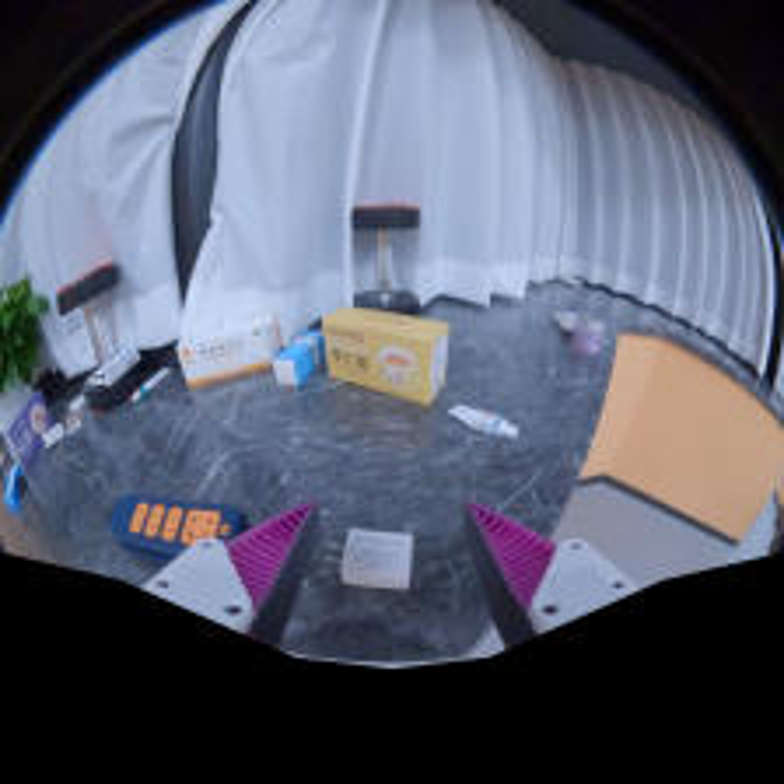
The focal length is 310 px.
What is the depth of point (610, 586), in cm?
6.1
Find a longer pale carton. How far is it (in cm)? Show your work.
Pixel: (397, 355)
Endpoints: (378, 390), (389, 317)
Span in pixels = sqrt((389 - 378)^2 + (390 - 317)^2) = 74 px
Real span ≈ 10.4 cm
Depth = focal length * real span / span in pixels = 310 * 10.4 / 74 = 43.6 cm
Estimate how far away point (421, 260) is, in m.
0.700
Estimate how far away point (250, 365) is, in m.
0.500
